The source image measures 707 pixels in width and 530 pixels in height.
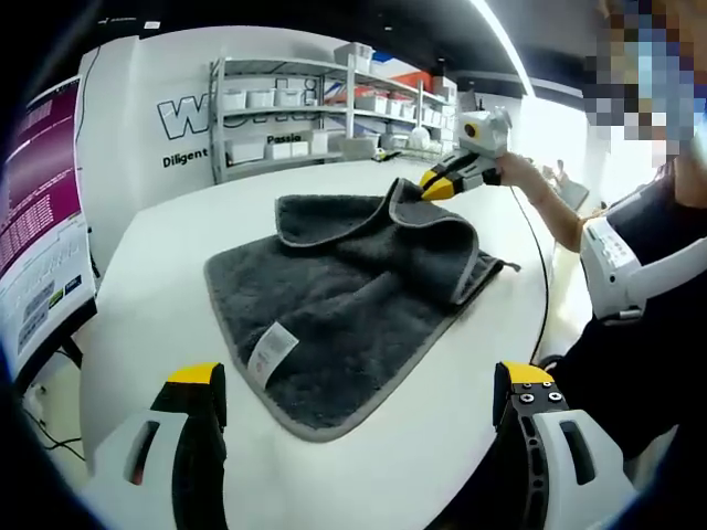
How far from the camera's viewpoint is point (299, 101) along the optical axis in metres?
2.115

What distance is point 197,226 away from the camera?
0.467m

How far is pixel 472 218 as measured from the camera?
528mm

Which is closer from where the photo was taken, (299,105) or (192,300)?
(192,300)

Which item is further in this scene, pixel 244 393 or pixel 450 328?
pixel 450 328

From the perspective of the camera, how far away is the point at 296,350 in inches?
7.23

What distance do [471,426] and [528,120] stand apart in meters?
6.681

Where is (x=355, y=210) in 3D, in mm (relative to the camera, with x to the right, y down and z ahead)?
(-4, -82, 353)

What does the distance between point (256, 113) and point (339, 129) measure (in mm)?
1401

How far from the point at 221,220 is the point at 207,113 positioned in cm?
240.1

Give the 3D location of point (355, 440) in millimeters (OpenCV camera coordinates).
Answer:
(-2, 124, 130)

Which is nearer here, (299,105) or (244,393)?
(244,393)

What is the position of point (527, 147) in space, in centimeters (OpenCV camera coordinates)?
(424.8, -291.6, 416.0)

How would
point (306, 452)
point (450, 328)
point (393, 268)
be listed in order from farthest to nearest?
point (393, 268), point (450, 328), point (306, 452)

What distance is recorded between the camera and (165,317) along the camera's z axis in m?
0.214

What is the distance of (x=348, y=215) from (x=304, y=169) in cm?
91.9

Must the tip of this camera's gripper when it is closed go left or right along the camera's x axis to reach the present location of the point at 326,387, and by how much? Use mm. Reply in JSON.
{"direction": "left", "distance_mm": 21}

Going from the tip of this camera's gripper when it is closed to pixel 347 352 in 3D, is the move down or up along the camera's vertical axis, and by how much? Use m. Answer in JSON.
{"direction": "down", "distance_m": 0.023}

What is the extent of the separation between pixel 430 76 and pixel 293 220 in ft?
19.206

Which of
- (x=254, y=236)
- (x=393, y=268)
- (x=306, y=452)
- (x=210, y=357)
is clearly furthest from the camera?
(x=254, y=236)

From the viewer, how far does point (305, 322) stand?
8.02 inches

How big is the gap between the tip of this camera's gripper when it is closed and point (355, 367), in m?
0.059

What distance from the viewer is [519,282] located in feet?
0.966

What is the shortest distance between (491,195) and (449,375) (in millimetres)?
837

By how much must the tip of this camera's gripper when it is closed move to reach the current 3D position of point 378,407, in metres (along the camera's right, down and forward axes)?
(0.018, 0.060, 0.030)

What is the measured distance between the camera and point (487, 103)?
4.420 metres

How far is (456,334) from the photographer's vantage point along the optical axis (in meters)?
0.218
